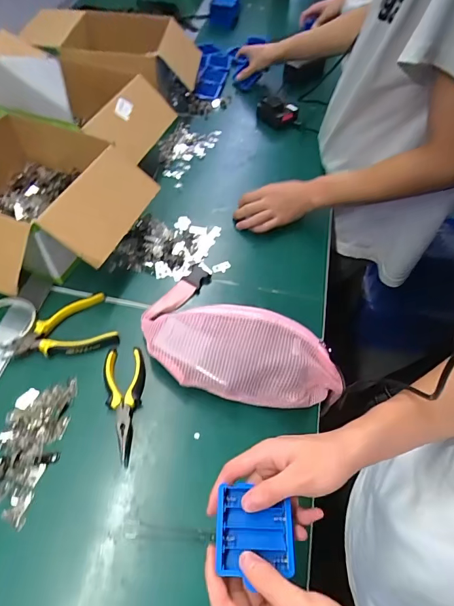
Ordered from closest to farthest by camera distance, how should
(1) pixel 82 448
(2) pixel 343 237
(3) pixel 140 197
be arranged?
(1) pixel 82 448 < (3) pixel 140 197 < (2) pixel 343 237

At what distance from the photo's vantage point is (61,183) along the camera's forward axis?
70.8cm

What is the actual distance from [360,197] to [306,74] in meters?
0.39

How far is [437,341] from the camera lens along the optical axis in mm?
1310

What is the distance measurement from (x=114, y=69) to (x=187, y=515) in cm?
75.2

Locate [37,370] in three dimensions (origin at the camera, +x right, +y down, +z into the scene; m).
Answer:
(-0.265, 0.094, 0.545)

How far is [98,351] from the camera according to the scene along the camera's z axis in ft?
1.86

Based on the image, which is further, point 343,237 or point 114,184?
point 343,237

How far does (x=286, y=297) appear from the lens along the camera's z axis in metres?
0.65

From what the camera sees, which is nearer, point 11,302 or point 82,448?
point 82,448

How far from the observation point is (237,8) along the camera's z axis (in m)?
0.89

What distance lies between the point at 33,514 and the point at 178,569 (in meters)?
0.18

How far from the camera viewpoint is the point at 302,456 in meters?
0.35

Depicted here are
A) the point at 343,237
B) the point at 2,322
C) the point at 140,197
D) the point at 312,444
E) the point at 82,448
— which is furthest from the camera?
the point at 343,237

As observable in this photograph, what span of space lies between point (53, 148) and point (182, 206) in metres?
0.25

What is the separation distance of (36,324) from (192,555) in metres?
0.37

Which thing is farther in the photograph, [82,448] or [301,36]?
[301,36]

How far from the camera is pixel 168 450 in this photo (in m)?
0.50

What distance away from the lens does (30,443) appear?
0.49 m

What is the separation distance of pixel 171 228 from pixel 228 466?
456 mm

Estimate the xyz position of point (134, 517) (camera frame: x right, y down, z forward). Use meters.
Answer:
(-0.107, 0.248, 0.451)

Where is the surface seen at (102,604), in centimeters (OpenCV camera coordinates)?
(-13.0, 31.4, 40.6)

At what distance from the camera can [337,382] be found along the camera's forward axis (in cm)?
54.9
